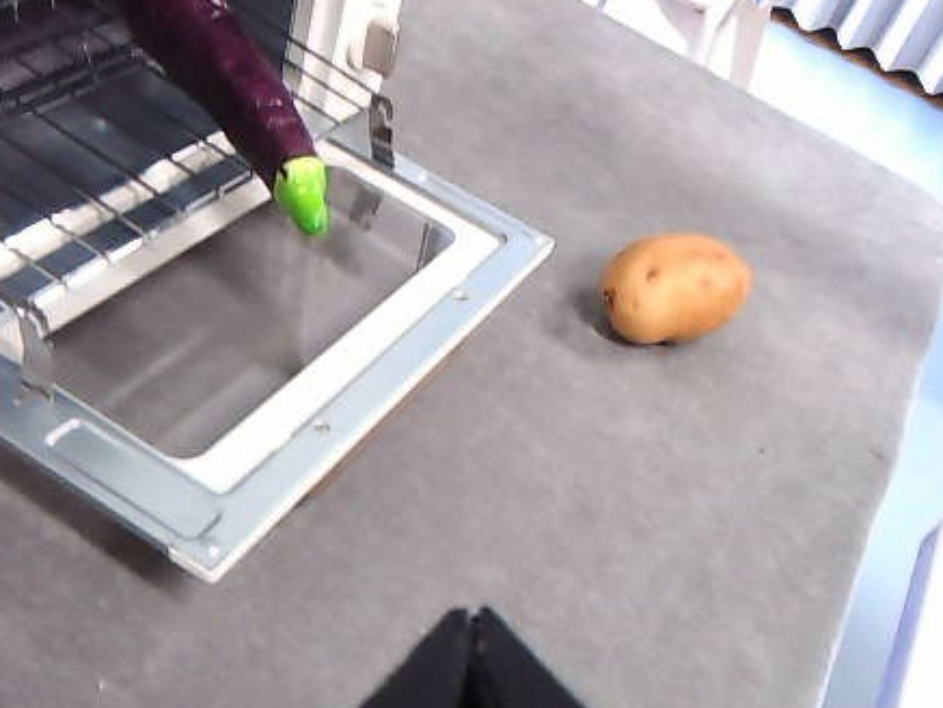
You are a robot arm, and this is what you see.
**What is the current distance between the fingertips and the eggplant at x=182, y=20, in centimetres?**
42.2 cm.

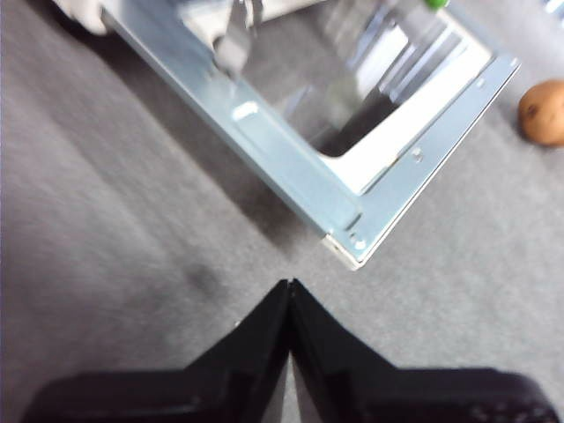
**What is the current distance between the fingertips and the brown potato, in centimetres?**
35.3 cm.

